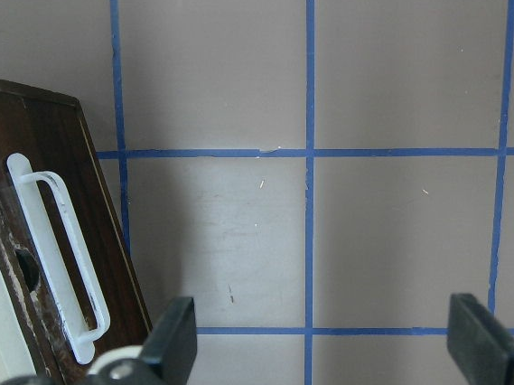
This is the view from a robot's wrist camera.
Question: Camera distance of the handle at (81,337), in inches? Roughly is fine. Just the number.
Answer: 15

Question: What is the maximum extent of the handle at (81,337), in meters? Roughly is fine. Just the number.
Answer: 0.16

